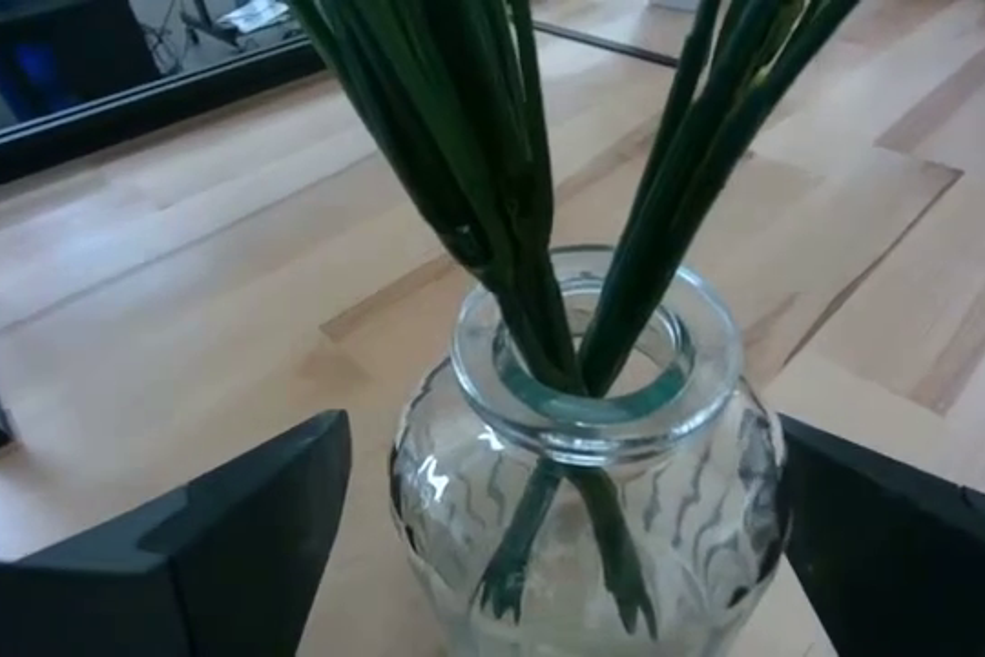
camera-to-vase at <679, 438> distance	7 cm
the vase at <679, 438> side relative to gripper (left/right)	right
